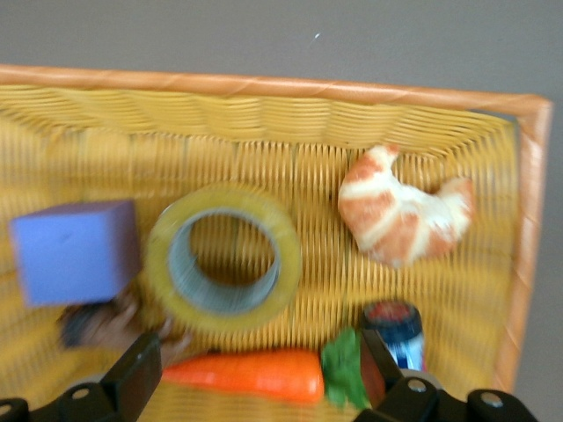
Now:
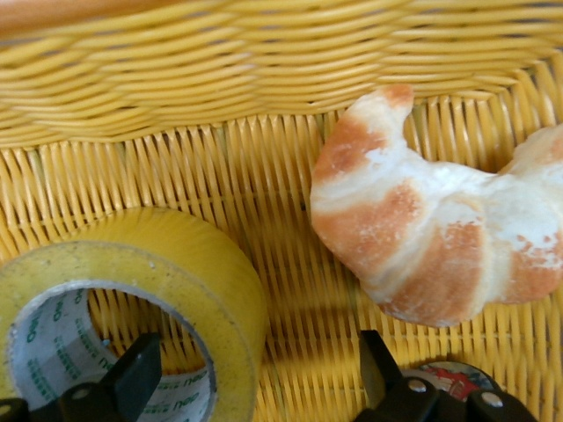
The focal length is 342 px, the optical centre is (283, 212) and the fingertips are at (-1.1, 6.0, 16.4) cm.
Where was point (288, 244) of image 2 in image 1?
[317, 218]
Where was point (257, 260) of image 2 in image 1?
[297, 224]
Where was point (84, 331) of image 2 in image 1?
[188, 247]
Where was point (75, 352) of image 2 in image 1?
[185, 256]
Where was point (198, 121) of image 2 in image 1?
[284, 140]
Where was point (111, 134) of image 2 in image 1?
[234, 137]
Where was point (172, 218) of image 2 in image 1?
[260, 189]
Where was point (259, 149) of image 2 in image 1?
[313, 161]
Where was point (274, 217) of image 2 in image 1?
[313, 200]
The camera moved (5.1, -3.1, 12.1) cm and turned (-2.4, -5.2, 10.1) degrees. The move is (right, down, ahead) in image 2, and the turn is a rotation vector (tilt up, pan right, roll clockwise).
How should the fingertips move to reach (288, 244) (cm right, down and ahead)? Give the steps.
Match in image 1: (317, 218)
Lens distortion: small
With the camera's turn undone = (317, 218) rotated by (2.4, 5.2, -10.1) degrees = (348, 195)
Disparity in x = 348 - 288 = 60 px
Pixels from centre = 348 - 283 = 65 px
Depth = (focal length × move right - pixels from centre × move ahead) / disparity = (342 × 5.1 - 65 × 12.1) / 60 = (1744.2 - 786.5) / 60 = 957.7 / 60 = 16.0 cm
Right of the camera = (x - centre x) × depth / focal length = (288 - 283) × 16.0 / 342 = 0.2 cm
Down from the camera = (y - centre y) × depth / focal length = (244 - 212) × 16.0 / 342 = 1.5 cm
Offset = (right, down, depth) - fingertips = (0.2, 1.5, 16.0) - (-1.1, 6.0, 16.4) = (1.3, -4.5, -0.4) cm
Between the fingers? no
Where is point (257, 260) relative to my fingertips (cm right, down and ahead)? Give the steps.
Match in image 1: (297, 224)
Lens distortion: small
With the camera's turn undone = (297, 224) rotated by (2.4, 5.2, -10.1) degrees = (329, 204)
Disparity in x = 329 - 257 = 72 px
Pixels from centre = 329 - 283 = 46 px
Depth = (focal length × move right - pixels from centre × move ahead) / disparity = (342 × 5.1 - 46 × 12.1) / 72 = (1744.2 - 556.6) / 72 = 1187.6 / 72 = 16.5 cm
Right of the camera = (x - centre x) × depth / focal length = (257 - 283) × 16.5 / 342 = -1.3 cm
Down from the camera = (y - centre y) × depth / focal length = (260 - 212) × 16.5 / 342 = 2.3 cm
Offset = (right, down, depth) - fingertips = (-1.3, 2.3, 16.5) - (-1.1, 6.0, 16.4) = (-0.2, -3.7, 0.1) cm
Between the fingers? no
